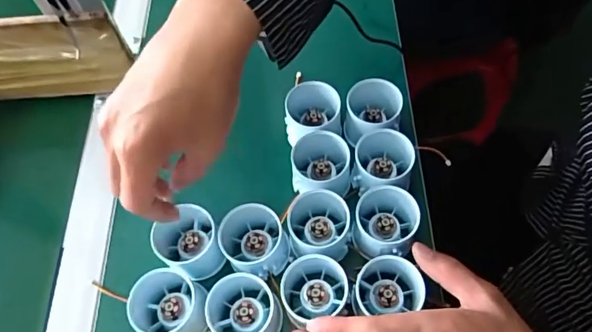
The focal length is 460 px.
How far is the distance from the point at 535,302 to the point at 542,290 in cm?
1.7

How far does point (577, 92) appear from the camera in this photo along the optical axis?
2.659ft

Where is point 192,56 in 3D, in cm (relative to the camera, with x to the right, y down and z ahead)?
(-6.4, -6.8, 28.9)

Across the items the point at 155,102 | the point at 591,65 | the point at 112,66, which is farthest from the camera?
the point at 591,65

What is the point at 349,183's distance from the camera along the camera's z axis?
0.436m

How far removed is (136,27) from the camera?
674 millimetres

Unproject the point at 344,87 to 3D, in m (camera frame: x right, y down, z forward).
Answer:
(0.056, -0.090, 0.528)

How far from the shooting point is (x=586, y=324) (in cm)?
46.8

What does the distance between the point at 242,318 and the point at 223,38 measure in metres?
0.212

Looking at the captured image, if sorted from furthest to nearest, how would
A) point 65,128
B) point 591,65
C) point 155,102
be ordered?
1. point 591,65
2. point 65,128
3. point 155,102

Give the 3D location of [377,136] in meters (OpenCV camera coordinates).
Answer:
(0.074, -0.027, 0.417)

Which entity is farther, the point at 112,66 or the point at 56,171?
the point at 56,171

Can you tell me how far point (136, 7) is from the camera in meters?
0.660

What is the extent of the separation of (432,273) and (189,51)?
23.1 centimetres

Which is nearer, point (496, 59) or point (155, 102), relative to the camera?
point (155, 102)

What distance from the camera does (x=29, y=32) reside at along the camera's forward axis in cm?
43.4

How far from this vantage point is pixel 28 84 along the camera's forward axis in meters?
0.495

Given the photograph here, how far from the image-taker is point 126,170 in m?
0.292

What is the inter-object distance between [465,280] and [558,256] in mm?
241

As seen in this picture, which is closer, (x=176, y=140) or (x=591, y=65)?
(x=176, y=140)

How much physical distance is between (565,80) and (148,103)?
31.16 inches

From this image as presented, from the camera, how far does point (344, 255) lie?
40.2 centimetres

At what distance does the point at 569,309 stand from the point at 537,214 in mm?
123
